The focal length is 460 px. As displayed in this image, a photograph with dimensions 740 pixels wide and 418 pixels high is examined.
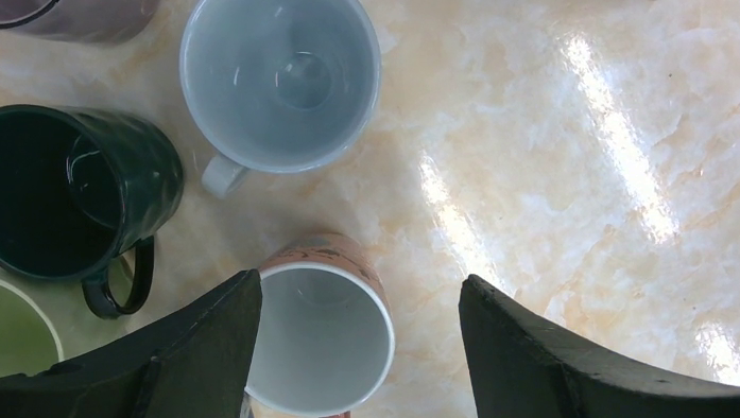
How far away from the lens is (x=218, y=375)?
0.104 m

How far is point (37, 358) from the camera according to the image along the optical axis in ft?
0.947

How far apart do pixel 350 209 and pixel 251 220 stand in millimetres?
68

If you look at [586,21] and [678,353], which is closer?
[586,21]

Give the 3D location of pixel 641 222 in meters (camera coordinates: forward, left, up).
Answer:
(0.303, -0.177, -0.009)

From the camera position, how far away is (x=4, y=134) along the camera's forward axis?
8.64 inches

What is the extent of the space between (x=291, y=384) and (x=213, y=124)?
13.2cm

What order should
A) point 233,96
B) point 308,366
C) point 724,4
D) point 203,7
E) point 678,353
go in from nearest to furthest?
point 203,7 < point 233,96 < point 308,366 < point 724,4 < point 678,353

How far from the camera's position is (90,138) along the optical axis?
210mm

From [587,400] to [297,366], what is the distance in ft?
0.633

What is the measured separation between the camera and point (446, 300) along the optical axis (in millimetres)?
316

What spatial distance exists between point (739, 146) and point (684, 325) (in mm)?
122

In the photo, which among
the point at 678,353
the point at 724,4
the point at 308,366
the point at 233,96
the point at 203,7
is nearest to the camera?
the point at 203,7

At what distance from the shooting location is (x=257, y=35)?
0.216 meters

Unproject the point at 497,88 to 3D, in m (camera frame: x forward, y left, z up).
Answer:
(0.287, -0.078, 0.074)

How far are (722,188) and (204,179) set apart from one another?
1.032 feet

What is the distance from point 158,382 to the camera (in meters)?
0.072

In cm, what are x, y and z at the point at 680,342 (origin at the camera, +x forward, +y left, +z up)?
(32.0, -21.6, -9.3)

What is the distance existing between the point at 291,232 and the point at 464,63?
0.505 ft

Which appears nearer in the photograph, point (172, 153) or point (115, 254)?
point (115, 254)

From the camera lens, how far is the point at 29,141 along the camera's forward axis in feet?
0.774

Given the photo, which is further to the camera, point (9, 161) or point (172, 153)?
point (172, 153)

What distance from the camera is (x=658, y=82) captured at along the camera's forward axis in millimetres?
285
